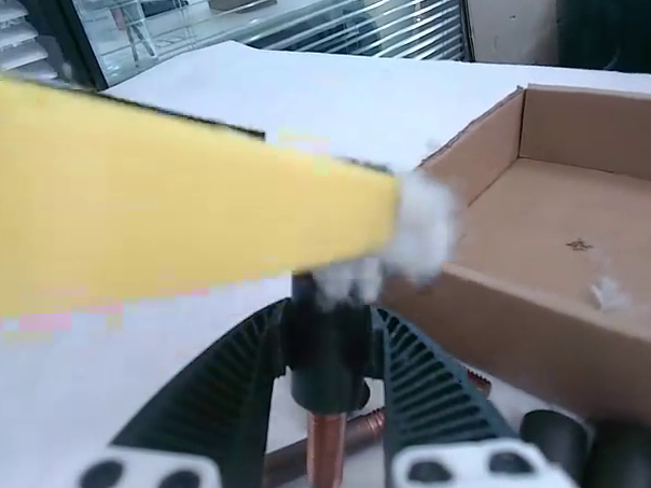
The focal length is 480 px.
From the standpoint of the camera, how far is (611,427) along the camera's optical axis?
136 millimetres

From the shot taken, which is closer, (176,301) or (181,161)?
(181,161)

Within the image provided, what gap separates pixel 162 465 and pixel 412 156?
0.881ft

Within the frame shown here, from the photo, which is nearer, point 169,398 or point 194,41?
point 169,398

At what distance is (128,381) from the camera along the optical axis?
19.2cm

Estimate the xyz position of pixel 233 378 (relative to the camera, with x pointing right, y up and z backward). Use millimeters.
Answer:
(-19, -27, -100)

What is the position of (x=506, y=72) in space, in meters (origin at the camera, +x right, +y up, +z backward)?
(0.158, 0.150, -0.422)

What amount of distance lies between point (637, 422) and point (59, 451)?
18.4cm

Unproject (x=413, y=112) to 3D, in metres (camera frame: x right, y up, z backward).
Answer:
(0.068, 0.102, -0.377)

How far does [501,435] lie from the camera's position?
0.082 meters

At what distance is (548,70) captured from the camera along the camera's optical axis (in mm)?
409

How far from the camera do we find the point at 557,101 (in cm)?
26.6

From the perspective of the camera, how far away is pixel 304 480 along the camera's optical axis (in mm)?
149

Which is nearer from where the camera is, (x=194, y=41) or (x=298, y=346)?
(x=298, y=346)

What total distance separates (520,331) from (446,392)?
0.226 feet

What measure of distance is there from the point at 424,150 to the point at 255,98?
0.682ft

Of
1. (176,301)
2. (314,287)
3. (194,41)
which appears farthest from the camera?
(194,41)

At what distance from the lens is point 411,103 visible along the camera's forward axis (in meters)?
0.392

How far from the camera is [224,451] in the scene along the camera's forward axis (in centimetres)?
8.2

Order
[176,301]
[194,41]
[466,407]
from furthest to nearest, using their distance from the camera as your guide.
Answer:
[194,41] > [176,301] > [466,407]

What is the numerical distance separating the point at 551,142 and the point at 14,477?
0.960 feet

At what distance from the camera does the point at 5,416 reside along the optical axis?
18.7cm

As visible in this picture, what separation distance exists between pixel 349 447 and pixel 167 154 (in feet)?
0.389
